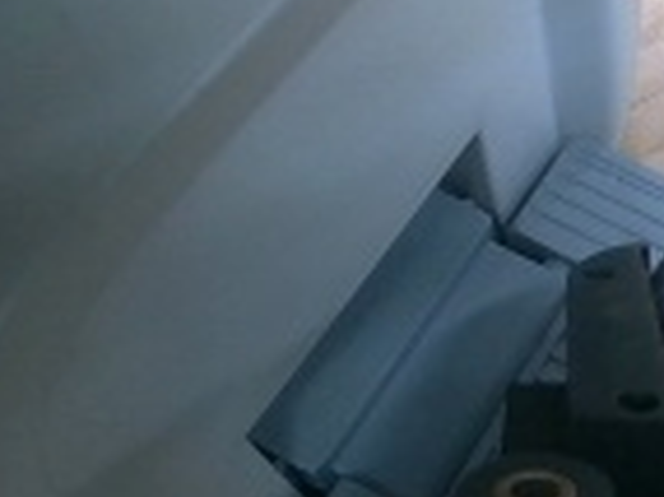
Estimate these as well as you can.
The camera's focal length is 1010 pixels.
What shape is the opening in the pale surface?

Long rectangle

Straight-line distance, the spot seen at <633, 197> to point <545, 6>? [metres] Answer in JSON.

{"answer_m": 0.029}

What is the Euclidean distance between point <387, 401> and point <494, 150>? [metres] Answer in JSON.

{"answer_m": 0.032}

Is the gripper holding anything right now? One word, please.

Nothing

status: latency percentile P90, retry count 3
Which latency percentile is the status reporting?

The status is reporting P90.

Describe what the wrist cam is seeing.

A dim, blurry view of a large pale surface with a bluish-grey panel set in a rectangular cutout, grooved slats beside it, and dark hardware at the lower right.

